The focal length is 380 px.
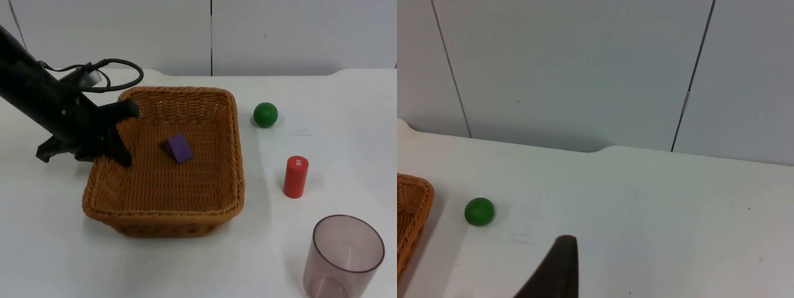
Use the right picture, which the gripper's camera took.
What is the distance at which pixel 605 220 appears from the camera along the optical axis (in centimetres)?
61.6

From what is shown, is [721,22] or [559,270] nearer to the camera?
[559,270]

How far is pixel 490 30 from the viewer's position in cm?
58.3

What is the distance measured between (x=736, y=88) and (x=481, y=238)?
46.0cm

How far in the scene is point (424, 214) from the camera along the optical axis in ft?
1.774

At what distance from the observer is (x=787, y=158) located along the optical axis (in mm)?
699

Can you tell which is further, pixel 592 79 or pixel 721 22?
pixel 592 79

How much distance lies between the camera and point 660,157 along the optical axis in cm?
71.9

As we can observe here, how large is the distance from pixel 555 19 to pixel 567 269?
1.699 ft

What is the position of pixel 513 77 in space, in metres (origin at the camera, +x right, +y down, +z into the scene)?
(-0.138, -0.139, 0.643)

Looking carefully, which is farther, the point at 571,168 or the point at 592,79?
the point at 571,168

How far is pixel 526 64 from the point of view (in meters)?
0.619

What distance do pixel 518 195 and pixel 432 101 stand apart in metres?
0.252

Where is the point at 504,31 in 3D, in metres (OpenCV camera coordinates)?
(-0.137, -0.196, 0.580)

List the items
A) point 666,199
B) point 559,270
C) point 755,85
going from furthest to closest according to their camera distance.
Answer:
point 666,199
point 755,85
point 559,270

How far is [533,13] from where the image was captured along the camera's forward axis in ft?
1.808

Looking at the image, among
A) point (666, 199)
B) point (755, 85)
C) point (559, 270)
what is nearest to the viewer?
point (559, 270)

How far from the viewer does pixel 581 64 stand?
603 millimetres

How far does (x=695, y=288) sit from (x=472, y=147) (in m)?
0.461

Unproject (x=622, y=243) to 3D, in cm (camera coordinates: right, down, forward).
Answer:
(4.3, 12.9, 58.9)

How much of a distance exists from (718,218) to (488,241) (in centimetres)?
37.0

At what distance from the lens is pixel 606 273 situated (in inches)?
21.77
